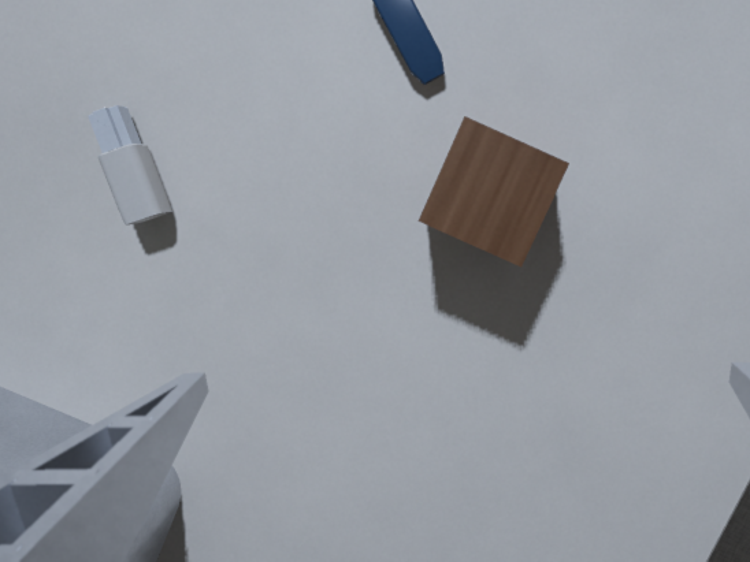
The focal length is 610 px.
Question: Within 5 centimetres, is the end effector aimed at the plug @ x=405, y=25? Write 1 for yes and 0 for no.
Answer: 0

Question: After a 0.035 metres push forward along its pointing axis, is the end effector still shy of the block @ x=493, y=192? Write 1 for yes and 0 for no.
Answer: 1

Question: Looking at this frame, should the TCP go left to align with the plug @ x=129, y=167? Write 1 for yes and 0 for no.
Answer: 1

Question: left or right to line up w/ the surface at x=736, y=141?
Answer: right

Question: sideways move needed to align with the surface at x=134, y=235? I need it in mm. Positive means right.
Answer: -126

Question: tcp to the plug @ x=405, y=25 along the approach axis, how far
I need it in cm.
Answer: 12.9

